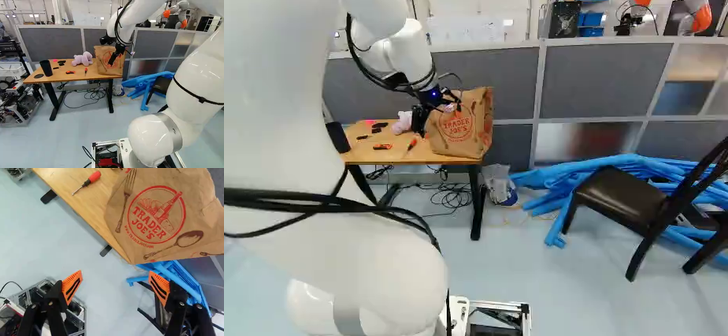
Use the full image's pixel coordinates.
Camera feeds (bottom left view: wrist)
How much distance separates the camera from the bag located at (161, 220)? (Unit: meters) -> 0.265
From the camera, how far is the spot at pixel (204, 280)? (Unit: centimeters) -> 110.2
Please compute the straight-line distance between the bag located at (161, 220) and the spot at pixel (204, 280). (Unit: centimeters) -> 141.9
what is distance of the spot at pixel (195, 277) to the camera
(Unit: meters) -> 1.177
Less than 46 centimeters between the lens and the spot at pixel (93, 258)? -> No.
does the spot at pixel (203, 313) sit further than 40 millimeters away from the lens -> Yes.
